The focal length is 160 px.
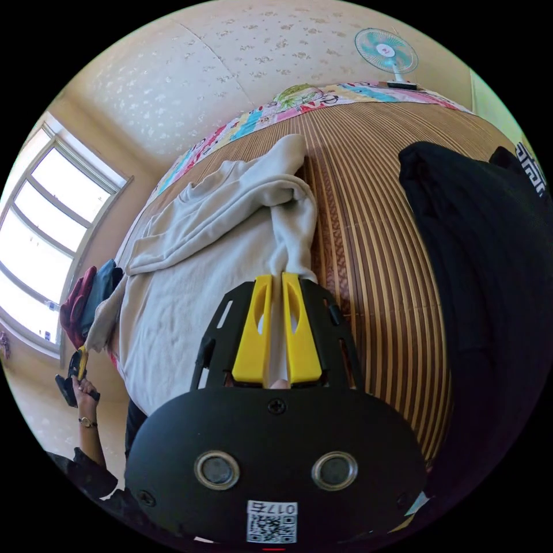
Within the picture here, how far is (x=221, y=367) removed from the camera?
6.2 cm

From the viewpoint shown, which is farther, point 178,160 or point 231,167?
point 178,160

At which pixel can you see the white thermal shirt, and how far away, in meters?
(201, 253), 0.241 meters

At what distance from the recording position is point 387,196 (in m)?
0.15

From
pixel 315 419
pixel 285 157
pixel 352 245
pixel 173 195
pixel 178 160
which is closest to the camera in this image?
pixel 315 419

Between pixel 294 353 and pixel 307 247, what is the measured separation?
0.11 meters

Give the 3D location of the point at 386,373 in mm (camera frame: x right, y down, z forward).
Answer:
(83, 68, 95)

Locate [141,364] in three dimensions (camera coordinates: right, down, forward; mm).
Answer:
(-243, 147, 209)

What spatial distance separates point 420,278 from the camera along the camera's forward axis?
0.352 feet

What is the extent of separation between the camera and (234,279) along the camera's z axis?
19.1 cm

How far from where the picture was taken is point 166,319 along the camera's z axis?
219 mm

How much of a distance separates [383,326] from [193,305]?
22.2 centimetres

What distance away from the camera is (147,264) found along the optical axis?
28.9 cm

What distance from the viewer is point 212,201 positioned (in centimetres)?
26.0

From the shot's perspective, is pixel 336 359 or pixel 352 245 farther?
pixel 352 245

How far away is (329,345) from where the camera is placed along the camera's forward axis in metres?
0.07

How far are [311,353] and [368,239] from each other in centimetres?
12.8

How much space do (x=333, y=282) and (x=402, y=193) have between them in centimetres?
14.4
